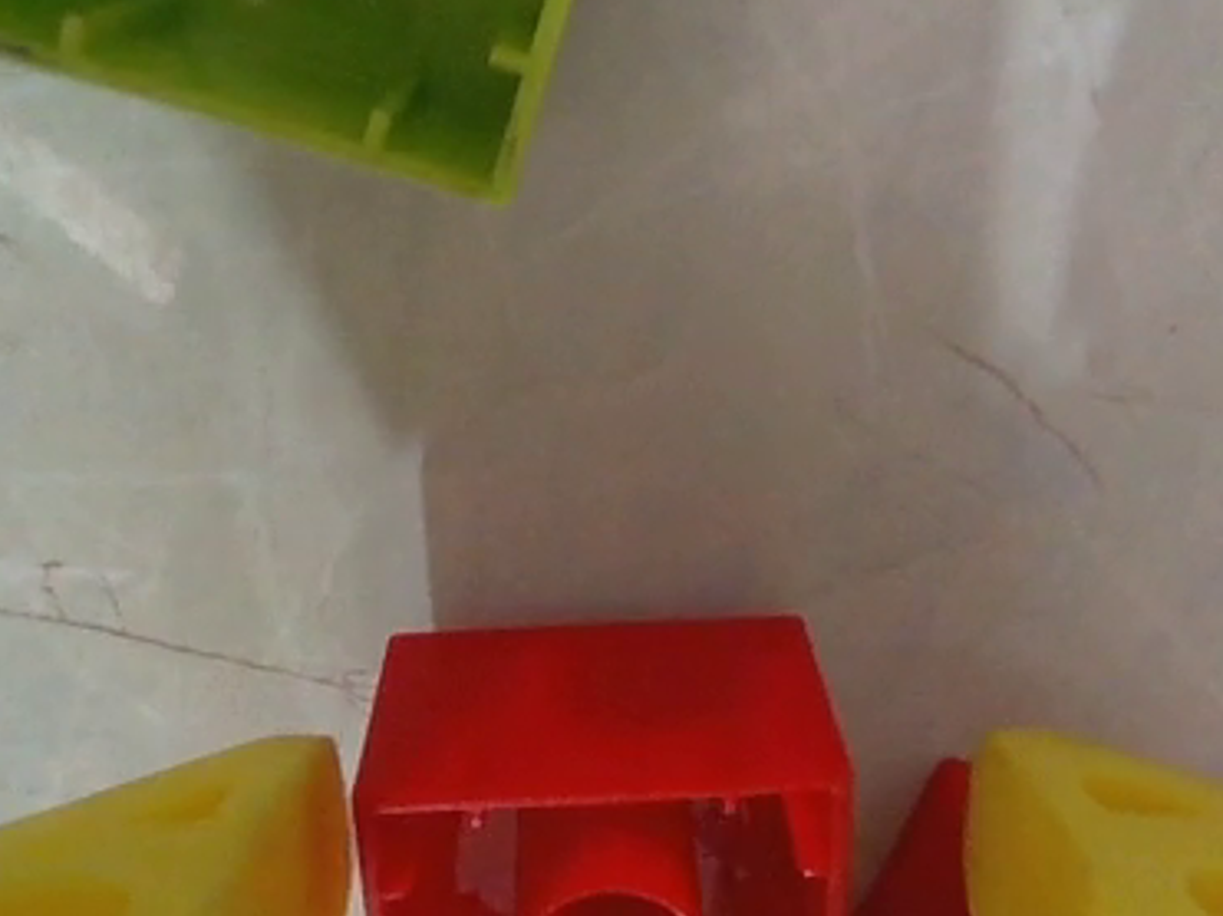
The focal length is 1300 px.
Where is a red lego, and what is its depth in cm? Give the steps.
Pixel: (604, 723)
Edge pixels: (360, 858), (852, 858)
Span in pixels = 852 - 360 = 492 px
Physical span ≈ 3.1 cm
Distance = focal length · physical span / span in pixels = 1300 · 3.1 / 492 = 8.2 cm
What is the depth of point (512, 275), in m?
0.095
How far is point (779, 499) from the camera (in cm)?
10.1
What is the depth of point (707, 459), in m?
0.100
